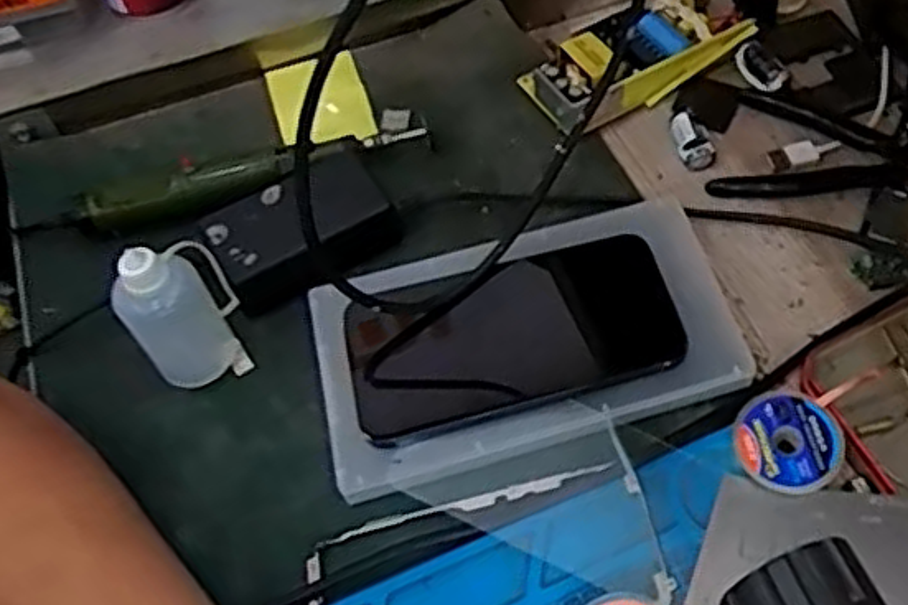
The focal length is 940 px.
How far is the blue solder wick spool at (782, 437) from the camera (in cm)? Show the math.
Opposite edges: (732, 444), (845, 444)
Physical span ≈ 4.9 cm
Span in the image = 845 - 732 = 113 px
Depth = focal length * physical span / span in the image = 940 * 4.9 / 113 = 40.8 cm
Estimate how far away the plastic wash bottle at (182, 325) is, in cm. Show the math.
Opposite edges: (145, 246), (191, 391)
Physical span ≈ 6.7 cm
Span in the image = sqrt((191 - 145)^2 + (391 - 246)^2) = 152 px
Depth = focal length * physical span / span in the image = 940 * 6.7 / 152 = 41.4 cm
